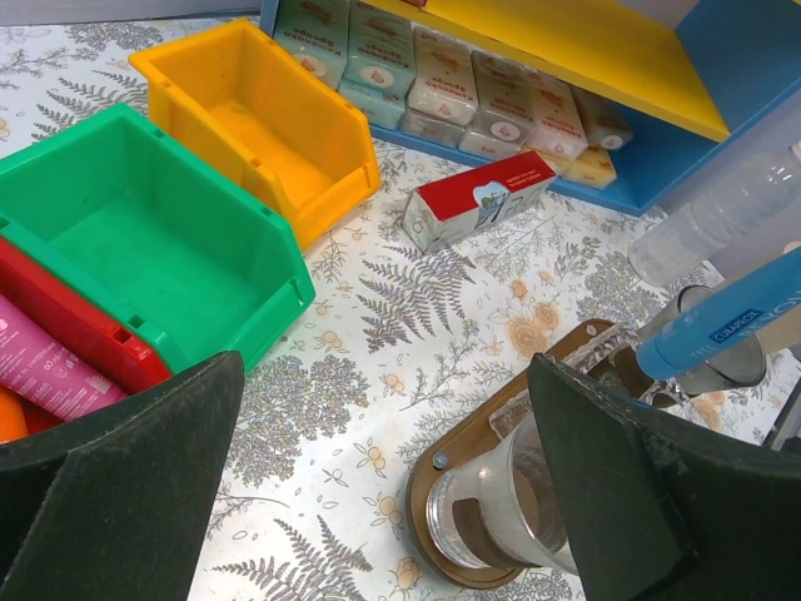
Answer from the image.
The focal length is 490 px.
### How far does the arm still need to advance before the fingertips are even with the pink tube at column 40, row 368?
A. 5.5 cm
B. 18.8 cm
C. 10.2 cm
A. 5.5 cm

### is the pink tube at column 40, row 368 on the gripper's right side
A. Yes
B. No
B. No

